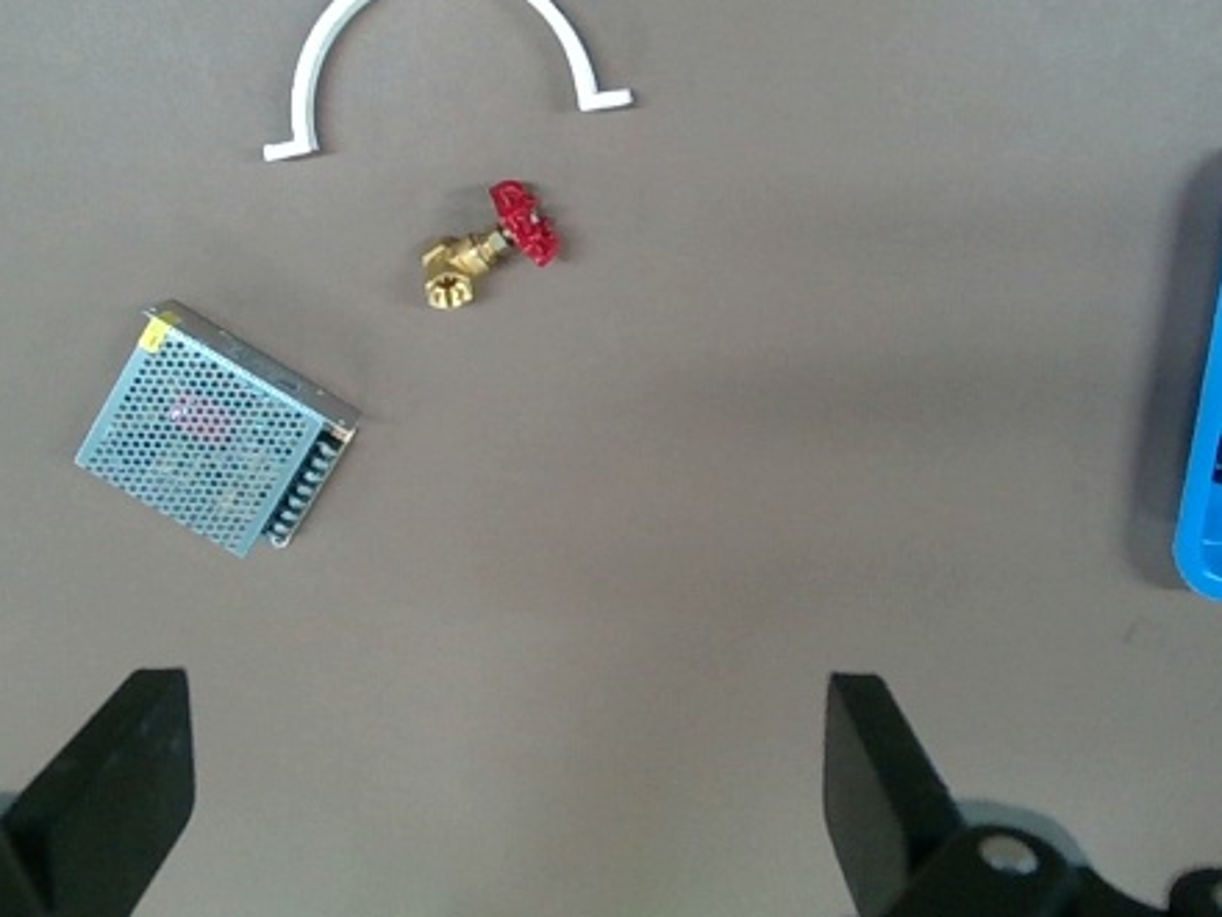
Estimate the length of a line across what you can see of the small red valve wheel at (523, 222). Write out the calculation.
Real span: about 4.8 cm
Edge pixels: (501, 184), (548, 263)
Span in pixels = sqrt((548 - 501)^2 + (263 - 184)^2) = 92 px
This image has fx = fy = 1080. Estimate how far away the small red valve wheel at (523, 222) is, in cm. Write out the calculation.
Depth = focal length * real span / span in pixels = 1080 * 4.8 / 92 = 56.3 cm
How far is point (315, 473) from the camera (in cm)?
61.9
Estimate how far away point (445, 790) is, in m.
0.678
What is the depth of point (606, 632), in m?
0.656
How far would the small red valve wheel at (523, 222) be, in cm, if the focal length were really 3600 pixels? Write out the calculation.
Depth = focal length * real span / span in pixels = 3600 * 4.8 / 92 = 187.8 cm
